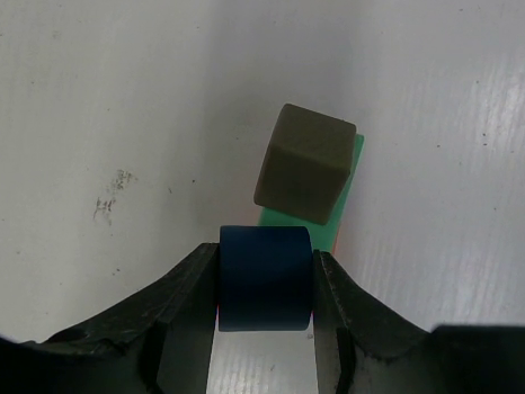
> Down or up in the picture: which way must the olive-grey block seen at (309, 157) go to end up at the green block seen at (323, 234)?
Down
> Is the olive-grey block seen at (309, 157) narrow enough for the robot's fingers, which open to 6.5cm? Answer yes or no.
Yes
